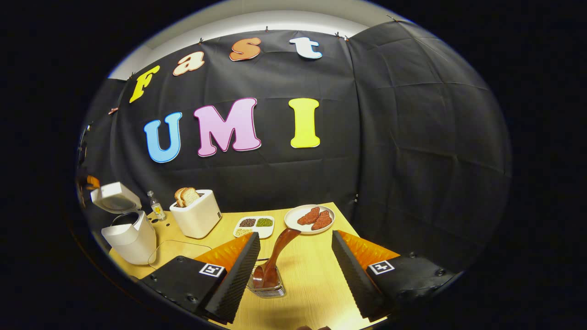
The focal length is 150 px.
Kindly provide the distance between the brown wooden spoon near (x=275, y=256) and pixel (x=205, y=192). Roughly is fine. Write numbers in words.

Forty-eight centimetres

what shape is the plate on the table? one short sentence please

the plate is round.

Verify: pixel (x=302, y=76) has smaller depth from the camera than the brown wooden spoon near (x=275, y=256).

No

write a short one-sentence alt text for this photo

a gripper's view of a wooden table with kitchen items, in front of a black cloth with colorful letters on it.

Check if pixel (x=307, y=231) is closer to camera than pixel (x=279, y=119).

Yes

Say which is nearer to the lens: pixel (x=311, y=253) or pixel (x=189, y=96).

Pixel (x=311, y=253)

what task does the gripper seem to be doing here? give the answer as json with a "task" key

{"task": "reaching for the brown utensil standing in the clear container"}

